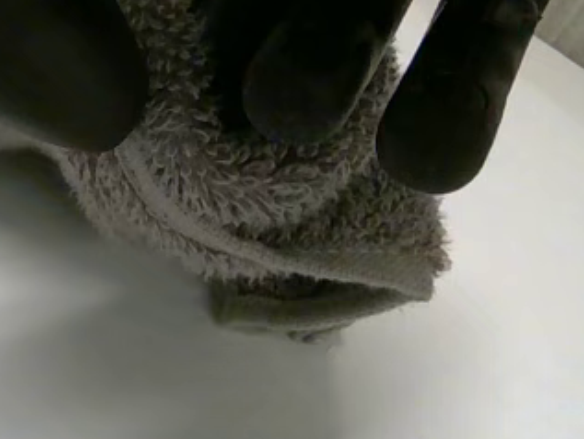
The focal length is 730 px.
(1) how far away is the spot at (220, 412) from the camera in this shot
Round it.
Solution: 17 centimeters.
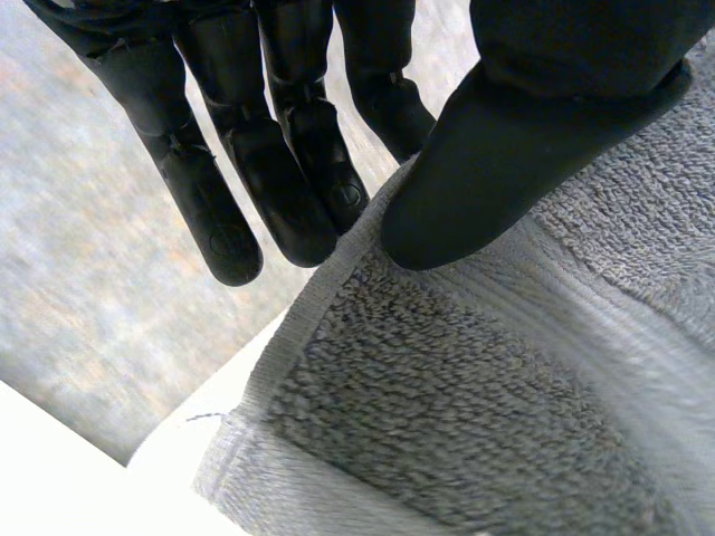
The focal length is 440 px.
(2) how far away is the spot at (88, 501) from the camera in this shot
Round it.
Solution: 50 centimeters.
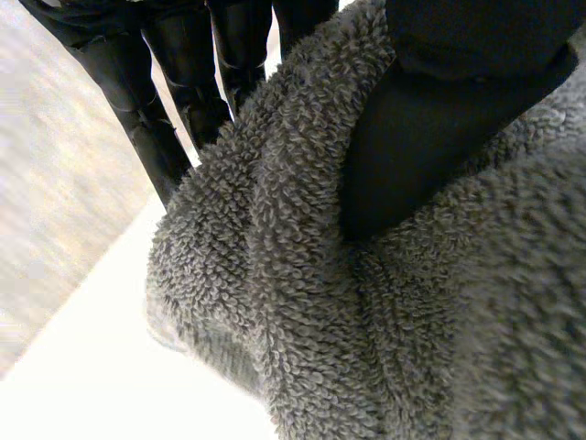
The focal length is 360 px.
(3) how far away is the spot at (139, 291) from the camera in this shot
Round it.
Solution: 43 centimeters.
